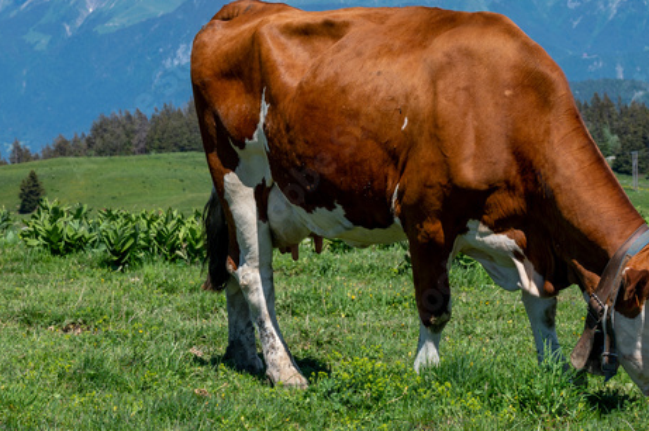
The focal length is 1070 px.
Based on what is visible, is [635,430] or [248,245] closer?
[635,430]

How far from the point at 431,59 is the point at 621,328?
110 inches

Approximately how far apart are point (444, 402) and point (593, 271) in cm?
159

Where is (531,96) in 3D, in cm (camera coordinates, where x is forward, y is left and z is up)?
(879, -173, 100)

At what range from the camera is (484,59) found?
29.2ft

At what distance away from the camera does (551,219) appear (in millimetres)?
8694

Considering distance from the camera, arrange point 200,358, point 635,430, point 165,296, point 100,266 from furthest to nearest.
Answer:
point 100,266 → point 165,296 → point 200,358 → point 635,430

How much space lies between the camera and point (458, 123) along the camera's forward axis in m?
8.74

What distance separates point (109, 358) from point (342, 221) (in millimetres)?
2635

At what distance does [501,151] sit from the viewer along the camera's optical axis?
8.71 metres

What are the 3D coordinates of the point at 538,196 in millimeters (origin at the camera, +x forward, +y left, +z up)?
(8735, -1773, 154)

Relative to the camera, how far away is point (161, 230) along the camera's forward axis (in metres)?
18.4

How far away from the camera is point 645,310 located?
8059 mm

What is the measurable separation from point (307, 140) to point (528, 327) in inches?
173

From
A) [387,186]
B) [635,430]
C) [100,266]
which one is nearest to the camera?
[635,430]

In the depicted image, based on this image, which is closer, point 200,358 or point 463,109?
point 463,109

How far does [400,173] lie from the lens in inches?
363

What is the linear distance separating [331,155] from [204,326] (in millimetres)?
3960

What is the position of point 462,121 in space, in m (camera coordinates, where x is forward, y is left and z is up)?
(8.74, -1.14, 0.77)

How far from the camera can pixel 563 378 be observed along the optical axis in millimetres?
8555

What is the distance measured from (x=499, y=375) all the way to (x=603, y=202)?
1676mm

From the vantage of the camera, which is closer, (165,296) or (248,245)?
(248,245)

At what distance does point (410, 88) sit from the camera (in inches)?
359
